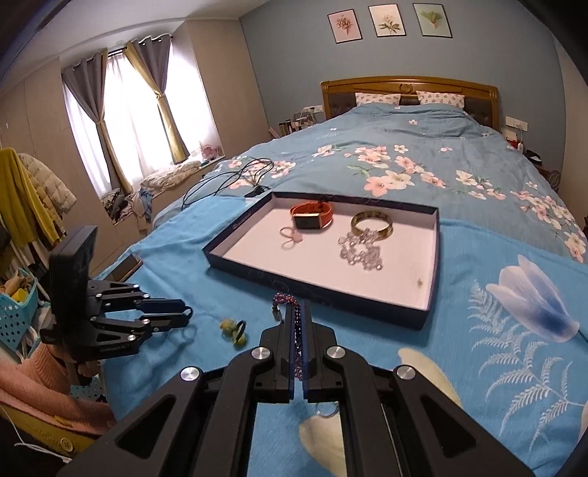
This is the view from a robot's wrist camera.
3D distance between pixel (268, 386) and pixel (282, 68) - 299 centimetres
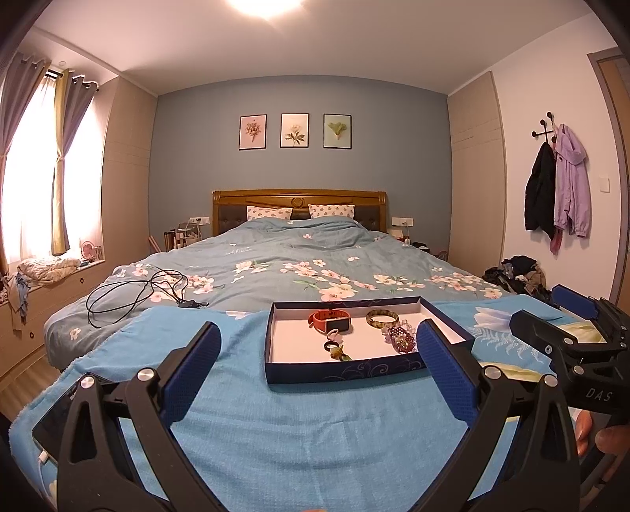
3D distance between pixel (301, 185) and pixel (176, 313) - 218 centimetres
